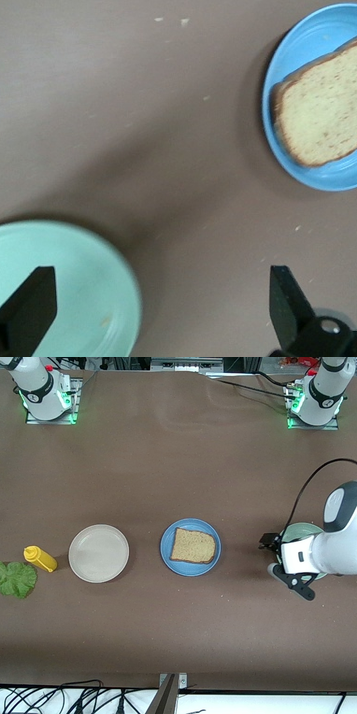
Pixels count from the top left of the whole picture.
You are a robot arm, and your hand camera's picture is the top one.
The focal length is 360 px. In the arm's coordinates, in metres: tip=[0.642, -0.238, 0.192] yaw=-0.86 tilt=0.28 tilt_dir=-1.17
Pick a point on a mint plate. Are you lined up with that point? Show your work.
Mint plate: at (76, 284)
Where the gripper would land: (122, 167)
Gap right in the picture ~ -0.051 m
Gap up in the picture ~ -0.108 m
Picture right, in the arm's axes = (cos(yaw), sin(yaw)) = (cos(-0.86), sin(-0.86)) = (0.652, -0.758)
Picture up, in the arm's axes = (-sin(yaw), cos(yaw)) = (0.758, 0.652)
Move = gap right * picture right + gap up * picture up = -0.051 * (0.652, -0.758) + (-0.108) * (0.758, 0.652) = (-0.115, -0.032) m
New position = tip + move = (0.642, -0.238) + (-0.115, -0.032) = (0.527, -0.270) m
Length of the move = sqrt((-0.115)**2 + (-0.032)**2) = 0.119 m
Lined up (within 0.02 m)? 0.119 >= 0.02, so no
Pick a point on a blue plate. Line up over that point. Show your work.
Blue plate: at (334, 21)
Where the gripper would land: (122, 167)
Gap right in the picture ~ 0.231 m
Gap up in the picture ~ 0.143 m
Picture right, in the arm's axes = (cos(yaw), sin(yaw)) = (cos(-0.86), sin(-0.86)) = (0.652, -0.758)
Picture up, in the arm's axes = (-sin(yaw), cos(yaw)) = (0.758, 0.652)
Move = gap right * picture right + gap up * picture up = 0.231 * (0.652, -0.758) + 0.143 * (0.758, 0.652) = (0.259, -0.082) m
New position = tip + move = (0.642, -0.238) + (0.259, -0.082) = (0.901, -0.320) m
Length of the move = sqrt(0.259**2 + (-0.082)**2) = 0.272 m
Lined up already (within 0.02 m)? 0.272 >= 0.02, so no
